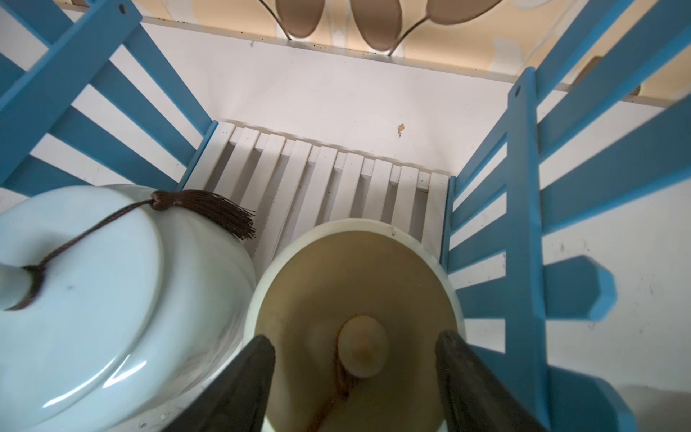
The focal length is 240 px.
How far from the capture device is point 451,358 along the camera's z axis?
0.260 ft

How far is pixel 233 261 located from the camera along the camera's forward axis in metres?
0.158

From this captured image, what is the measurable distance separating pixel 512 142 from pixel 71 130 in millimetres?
280

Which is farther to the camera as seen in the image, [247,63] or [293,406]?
[247,63]

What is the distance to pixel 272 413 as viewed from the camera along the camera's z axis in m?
0.100

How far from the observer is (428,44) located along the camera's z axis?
1.069ft

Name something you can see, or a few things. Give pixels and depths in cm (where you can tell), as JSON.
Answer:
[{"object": "cream canister", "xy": [355, 270]}, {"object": "pale blue canister", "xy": [93, 280], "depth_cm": 10.6}, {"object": "shelf", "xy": [328, 168], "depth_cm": 26.8}, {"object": "lid knob", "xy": [361, 345]}]

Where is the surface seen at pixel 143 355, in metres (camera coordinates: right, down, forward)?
(-0.094, 0.061, 0.109)

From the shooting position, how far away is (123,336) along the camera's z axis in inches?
4.07

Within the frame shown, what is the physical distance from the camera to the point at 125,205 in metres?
0.119

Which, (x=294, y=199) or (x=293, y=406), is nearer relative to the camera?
(x=293, y=406)

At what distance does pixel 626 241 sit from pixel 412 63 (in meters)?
0.323

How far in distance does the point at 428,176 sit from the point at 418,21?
0.188 meters

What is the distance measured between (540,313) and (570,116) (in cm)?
8.6

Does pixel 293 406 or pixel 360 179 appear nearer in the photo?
pixel 293 406

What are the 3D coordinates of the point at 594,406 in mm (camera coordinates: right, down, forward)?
(79, 59, 78)

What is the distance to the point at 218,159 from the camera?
0.846 feet

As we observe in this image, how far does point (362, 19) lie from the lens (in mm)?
313
